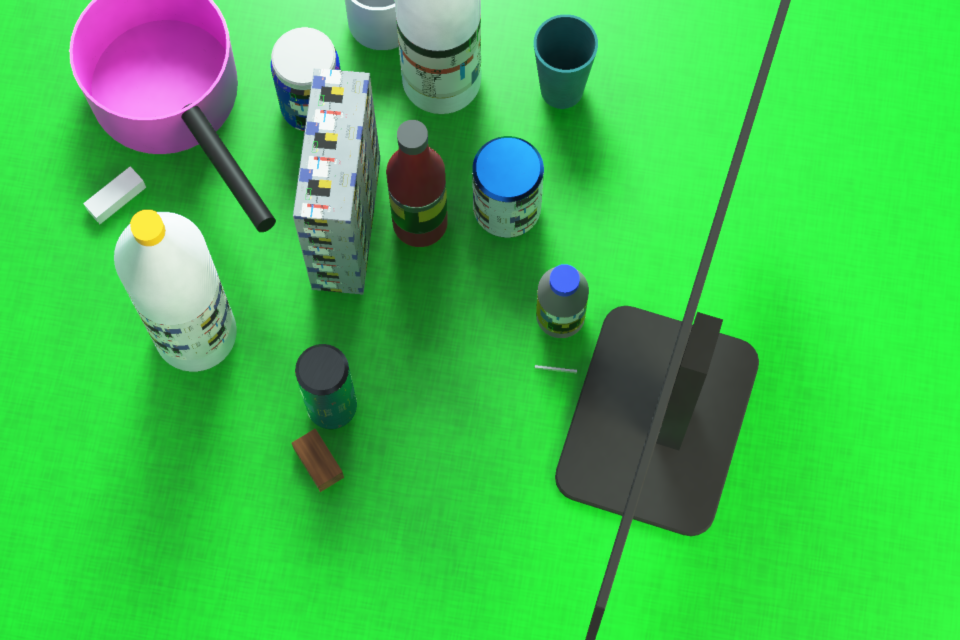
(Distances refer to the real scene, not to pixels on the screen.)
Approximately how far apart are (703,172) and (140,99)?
625 mm

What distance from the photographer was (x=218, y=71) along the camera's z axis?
2.160 meters

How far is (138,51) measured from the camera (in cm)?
216.8

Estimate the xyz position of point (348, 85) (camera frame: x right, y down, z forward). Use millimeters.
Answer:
(-130, -232, 1923)

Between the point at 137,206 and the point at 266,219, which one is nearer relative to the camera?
the point at 266,219

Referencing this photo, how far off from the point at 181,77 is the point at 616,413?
613 millimetres

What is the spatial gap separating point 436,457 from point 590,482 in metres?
0.162

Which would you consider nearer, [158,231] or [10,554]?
[158,231]

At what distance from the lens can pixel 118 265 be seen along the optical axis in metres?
1.835

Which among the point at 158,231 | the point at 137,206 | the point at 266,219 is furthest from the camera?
the point at 137,206

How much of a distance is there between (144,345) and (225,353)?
0.089 metres

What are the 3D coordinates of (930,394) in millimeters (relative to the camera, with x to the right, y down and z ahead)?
(473, 78, 2042)

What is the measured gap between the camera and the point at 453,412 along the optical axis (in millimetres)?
2037

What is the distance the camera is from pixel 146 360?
6.747ft

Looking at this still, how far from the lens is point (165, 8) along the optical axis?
2155 millimetres

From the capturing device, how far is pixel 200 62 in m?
2.163

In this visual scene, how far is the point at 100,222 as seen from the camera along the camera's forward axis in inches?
82.82
